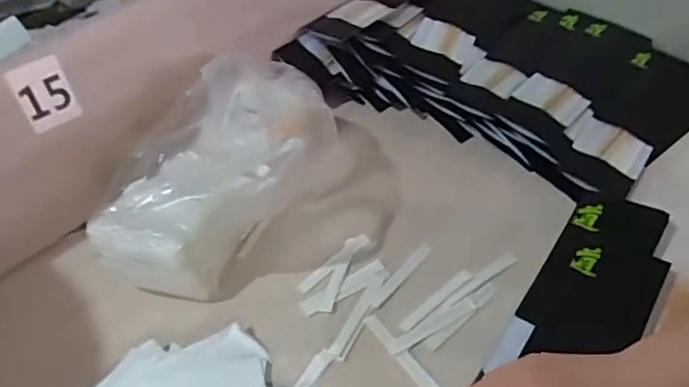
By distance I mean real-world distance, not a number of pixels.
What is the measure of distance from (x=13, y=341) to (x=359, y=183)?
421mm

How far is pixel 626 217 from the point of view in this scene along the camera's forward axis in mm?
523

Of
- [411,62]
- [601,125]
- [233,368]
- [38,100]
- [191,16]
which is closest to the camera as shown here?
[233,368]

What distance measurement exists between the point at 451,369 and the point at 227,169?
0.961ft

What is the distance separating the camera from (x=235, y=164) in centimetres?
56.0

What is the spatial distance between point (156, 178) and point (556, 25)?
55.2 centimetres

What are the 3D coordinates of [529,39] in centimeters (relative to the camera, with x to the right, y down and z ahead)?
(25.3, -21.0, 72.9)

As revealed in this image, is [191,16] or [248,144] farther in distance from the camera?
[191,16]

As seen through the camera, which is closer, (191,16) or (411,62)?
(411,62)

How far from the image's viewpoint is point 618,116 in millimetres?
648

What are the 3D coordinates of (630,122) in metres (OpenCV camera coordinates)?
(0.348, -0.087, 0.648)

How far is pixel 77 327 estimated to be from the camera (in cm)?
62.5

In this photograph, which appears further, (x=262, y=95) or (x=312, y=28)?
(x=312, y=28)

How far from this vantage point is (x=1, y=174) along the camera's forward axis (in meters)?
0.548

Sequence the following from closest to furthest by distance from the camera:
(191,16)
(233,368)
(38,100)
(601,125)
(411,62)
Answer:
(233,368) < (38,100) < (601,125) < (411,62) < (191,16)

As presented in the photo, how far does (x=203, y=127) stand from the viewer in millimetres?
591

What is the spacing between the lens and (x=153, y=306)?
1.742ft

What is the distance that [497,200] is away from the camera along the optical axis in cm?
57.7

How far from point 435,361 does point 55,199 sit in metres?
0.445

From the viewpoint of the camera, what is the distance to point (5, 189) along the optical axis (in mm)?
558

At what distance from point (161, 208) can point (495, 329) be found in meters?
0.324

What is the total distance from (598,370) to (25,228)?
0.576m

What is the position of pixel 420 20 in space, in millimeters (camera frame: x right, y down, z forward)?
(101, -230, 711)
